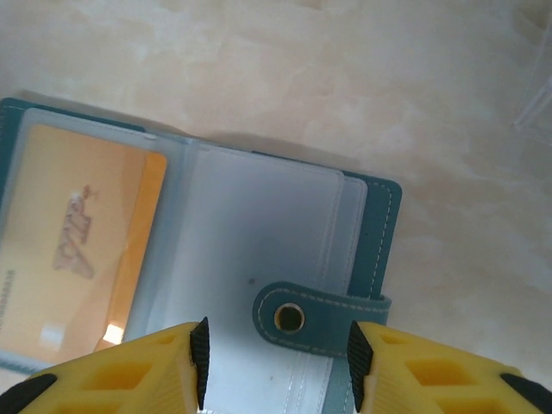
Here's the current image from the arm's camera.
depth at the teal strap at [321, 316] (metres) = 0.116
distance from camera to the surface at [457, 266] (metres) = 0.128
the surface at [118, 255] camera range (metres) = 0.134
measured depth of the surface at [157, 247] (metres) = 0.125
